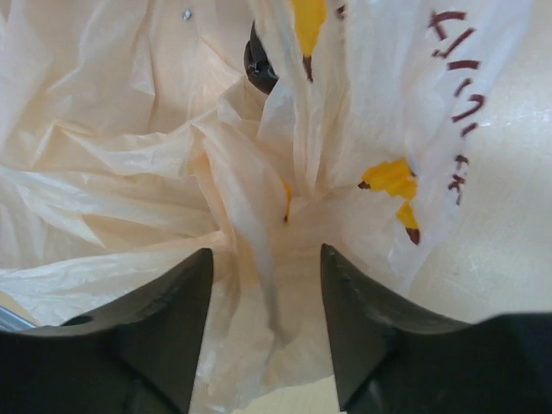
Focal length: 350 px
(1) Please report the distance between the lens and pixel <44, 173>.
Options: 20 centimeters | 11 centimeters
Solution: 20 centimeters
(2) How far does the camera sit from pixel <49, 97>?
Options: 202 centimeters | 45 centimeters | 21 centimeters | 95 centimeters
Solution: 21 centimeters
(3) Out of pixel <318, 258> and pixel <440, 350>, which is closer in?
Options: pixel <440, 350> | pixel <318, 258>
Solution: pixel <440, 350>
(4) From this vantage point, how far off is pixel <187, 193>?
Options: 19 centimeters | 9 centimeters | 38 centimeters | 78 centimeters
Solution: 19 centimeters
